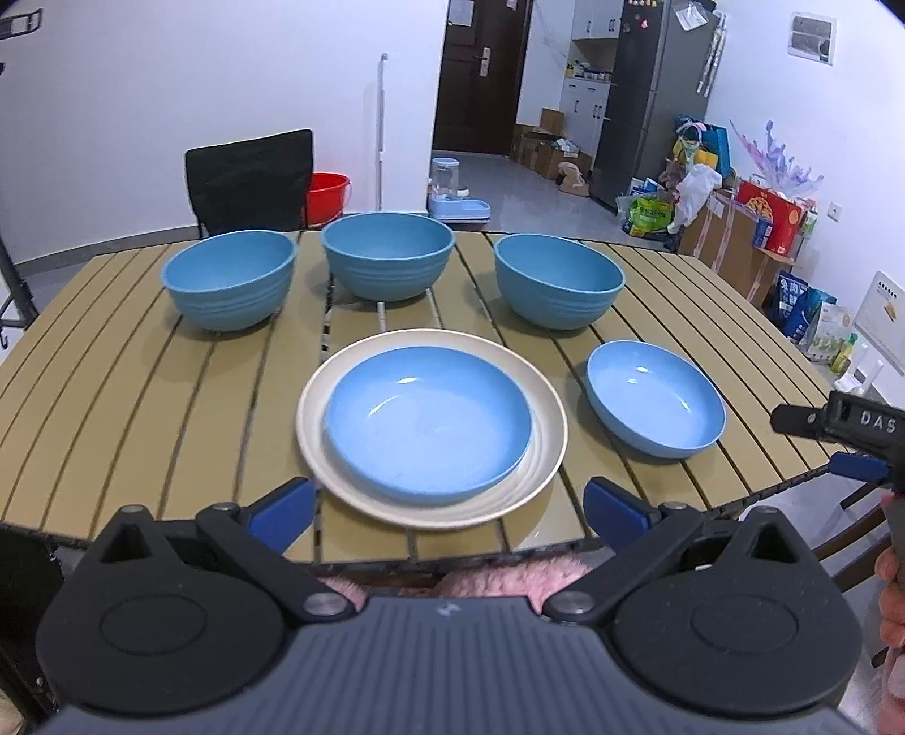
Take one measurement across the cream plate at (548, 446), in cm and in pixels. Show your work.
Real size ≈ 19.6 cm
Edge pixels: (295, 429), (568, 429)
Apparent size = 568 − 295 = 273 px
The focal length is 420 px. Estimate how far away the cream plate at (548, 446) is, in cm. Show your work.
Distance from the camera = focal length × real size ÷ apparent size = 420 × 19.6 ÷ 273 = 30.2 cm
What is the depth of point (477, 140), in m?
3.745
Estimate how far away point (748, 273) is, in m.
1.611
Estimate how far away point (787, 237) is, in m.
1.457
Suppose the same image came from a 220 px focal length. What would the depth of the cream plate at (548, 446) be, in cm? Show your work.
Distance from the camera = focal length × real size ÷ apparent size = 220 × 19.6 ÷ 273 = 15.8 cm
